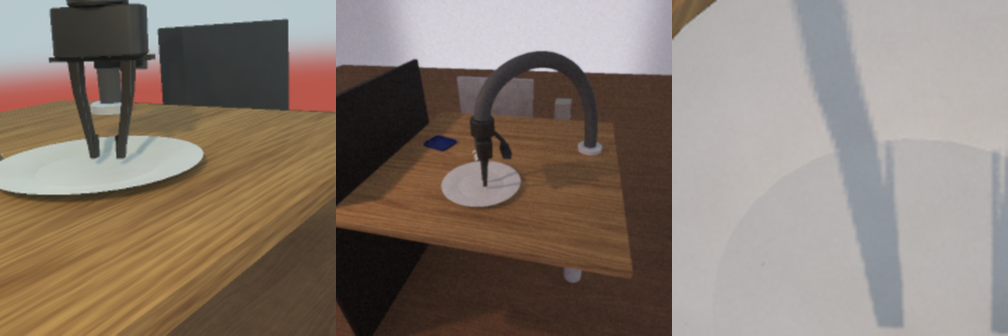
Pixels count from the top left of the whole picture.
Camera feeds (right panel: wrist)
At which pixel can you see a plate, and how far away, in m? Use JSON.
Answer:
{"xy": [938, 233], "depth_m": 0.109}

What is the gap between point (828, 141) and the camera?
11.5cm

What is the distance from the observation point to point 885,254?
115mm

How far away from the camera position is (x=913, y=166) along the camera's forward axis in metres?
0.11

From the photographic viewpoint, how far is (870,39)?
0.10m

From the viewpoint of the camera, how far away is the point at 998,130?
0.10 meters
